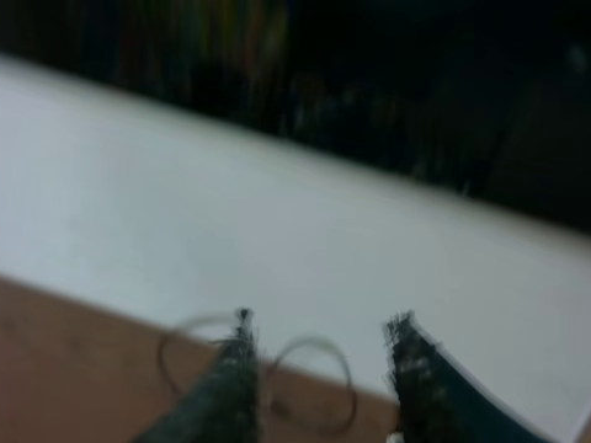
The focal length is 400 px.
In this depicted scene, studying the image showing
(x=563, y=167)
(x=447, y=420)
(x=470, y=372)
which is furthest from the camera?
(x=470, y=372)

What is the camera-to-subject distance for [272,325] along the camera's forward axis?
721 mm

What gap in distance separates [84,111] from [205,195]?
0.239 metres

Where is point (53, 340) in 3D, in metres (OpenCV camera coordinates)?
(-0.378, 0.186, 0.639)

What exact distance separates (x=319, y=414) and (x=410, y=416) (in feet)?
2.123

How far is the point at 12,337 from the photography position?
622mm

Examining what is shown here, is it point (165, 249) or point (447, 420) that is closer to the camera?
point (447, 420)

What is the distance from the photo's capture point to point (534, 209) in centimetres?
63.9

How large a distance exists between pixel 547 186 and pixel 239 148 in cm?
50.4

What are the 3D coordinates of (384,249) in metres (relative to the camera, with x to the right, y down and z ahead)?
(0.150, 0.046, 0.662)

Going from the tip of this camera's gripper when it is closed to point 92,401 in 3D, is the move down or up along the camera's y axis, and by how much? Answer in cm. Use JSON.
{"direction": "down", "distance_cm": 21.3}

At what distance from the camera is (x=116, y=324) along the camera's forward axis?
71.3 cm

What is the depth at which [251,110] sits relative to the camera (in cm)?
65.7

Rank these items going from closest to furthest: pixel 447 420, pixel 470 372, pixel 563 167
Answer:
pixel 447 420, pixel 563 167, pixel 470 372

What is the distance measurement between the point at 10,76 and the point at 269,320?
0.592 metres

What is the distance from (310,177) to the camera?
0.649m

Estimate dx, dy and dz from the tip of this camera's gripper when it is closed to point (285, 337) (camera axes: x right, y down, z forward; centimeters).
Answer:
(-2.2, 17.6, 62.9)

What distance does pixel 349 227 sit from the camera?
66.1 centimetres

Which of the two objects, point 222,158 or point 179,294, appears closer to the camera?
point 222,158

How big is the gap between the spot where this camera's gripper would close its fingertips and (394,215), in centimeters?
57.6

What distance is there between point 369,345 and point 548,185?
403 mm

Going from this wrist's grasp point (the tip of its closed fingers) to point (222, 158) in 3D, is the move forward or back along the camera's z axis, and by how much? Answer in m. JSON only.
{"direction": "forward", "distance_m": 0.563}

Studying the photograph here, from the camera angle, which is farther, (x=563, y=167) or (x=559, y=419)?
(x=559, y=419)

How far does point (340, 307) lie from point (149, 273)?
34.5 cm

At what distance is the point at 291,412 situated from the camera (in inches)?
25.03

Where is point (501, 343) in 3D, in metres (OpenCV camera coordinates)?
(0.360, 0.214, 0.679)

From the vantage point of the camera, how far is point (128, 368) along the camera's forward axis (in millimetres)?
630
